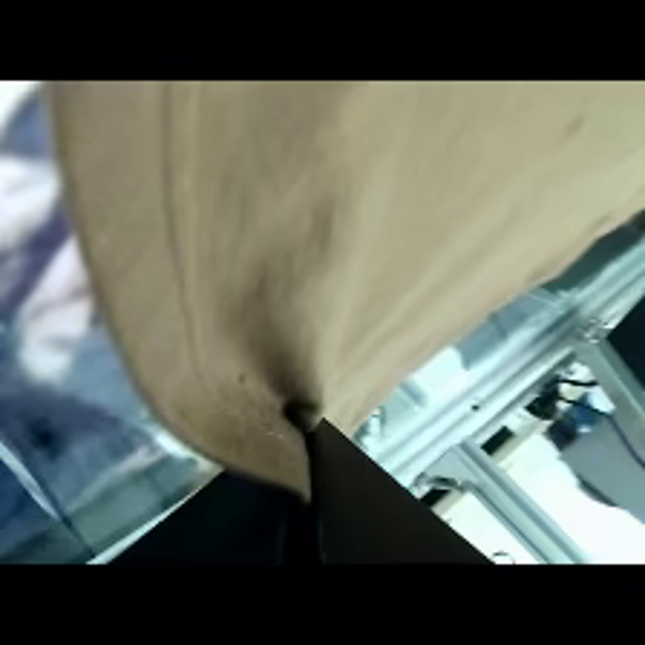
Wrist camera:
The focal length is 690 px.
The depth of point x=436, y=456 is 490 mm.
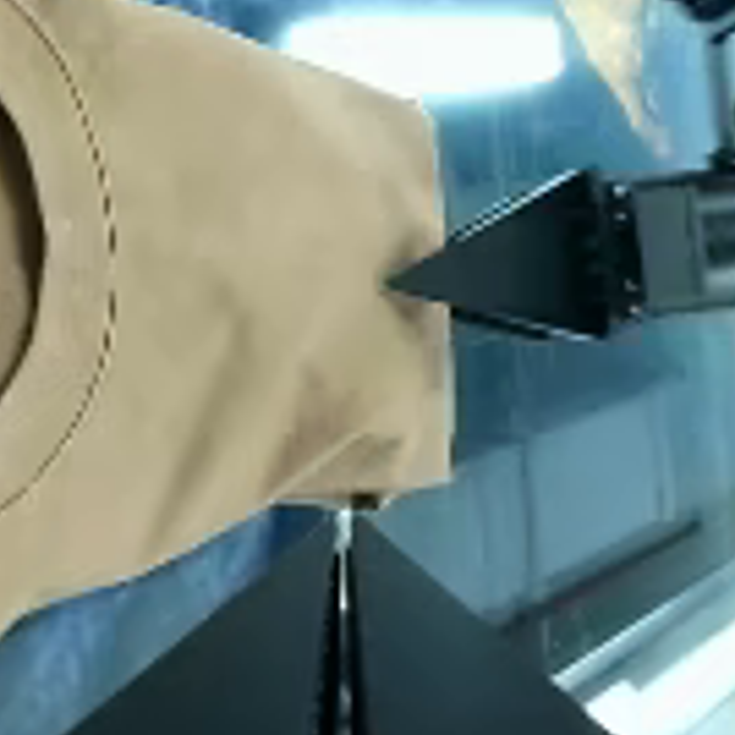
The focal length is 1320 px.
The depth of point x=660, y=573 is 702 mm.
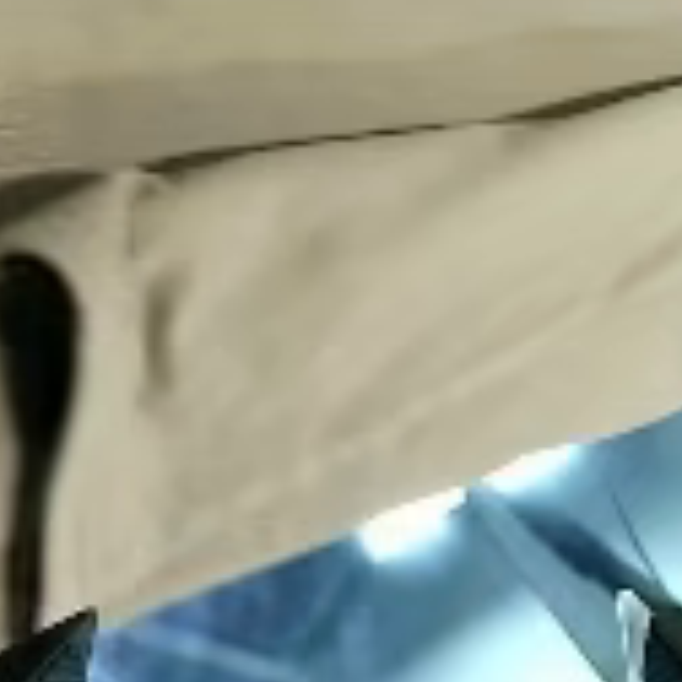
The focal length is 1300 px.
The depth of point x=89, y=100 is 249 mm.
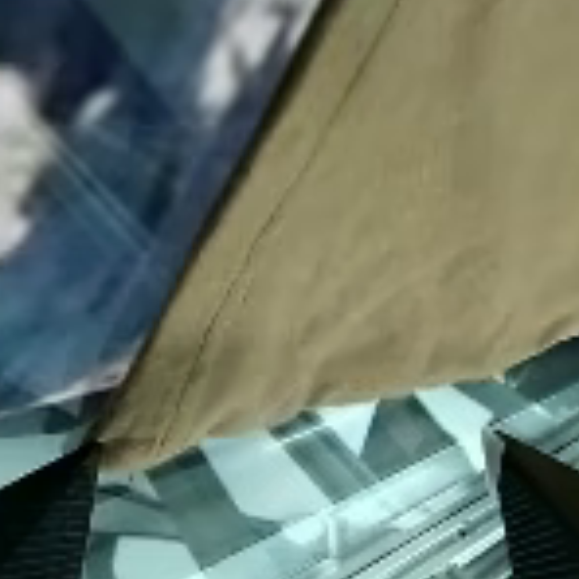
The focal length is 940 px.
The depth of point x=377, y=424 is 288 mm.
